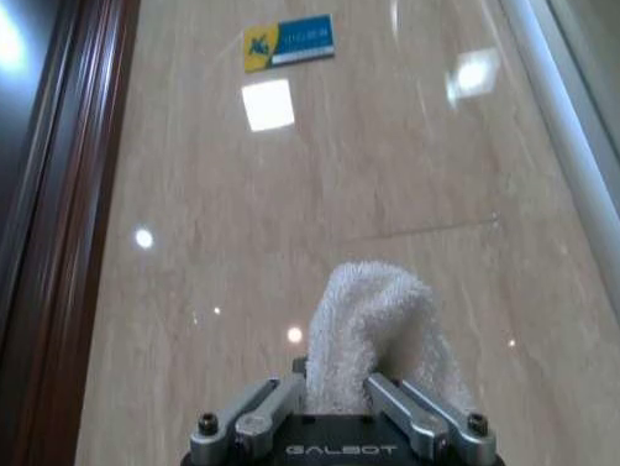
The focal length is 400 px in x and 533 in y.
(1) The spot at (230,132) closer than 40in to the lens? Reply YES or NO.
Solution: YES.
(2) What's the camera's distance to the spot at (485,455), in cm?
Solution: The camera is 12.1cm from the spot at (485,455).
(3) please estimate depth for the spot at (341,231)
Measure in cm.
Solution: I'd estimate 41.8cm.
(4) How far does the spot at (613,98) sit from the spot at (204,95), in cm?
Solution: Estimated: 45.1cm.
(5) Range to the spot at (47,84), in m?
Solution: Roughly 0.692m from the viewpoint.
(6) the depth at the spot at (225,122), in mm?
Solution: 501mm from the camera.
